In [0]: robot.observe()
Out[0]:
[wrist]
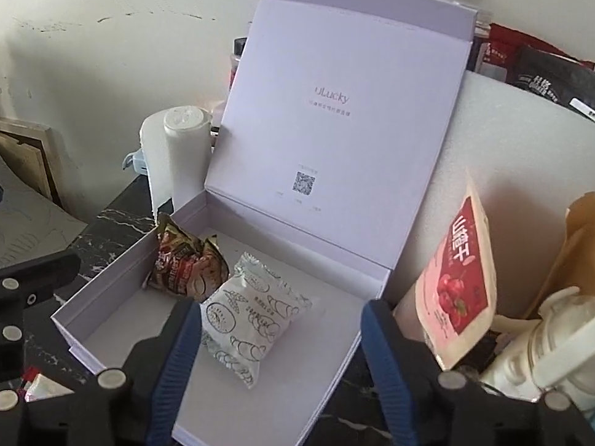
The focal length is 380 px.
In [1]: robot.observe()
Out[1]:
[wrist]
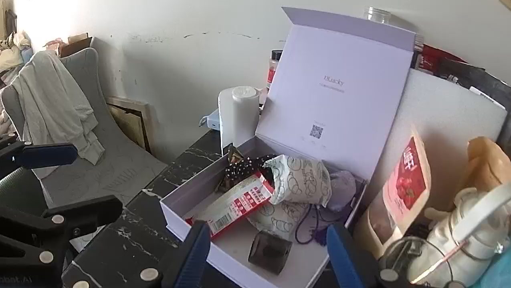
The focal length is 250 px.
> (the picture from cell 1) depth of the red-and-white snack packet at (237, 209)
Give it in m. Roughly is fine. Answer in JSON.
{"result_m": 0.34}
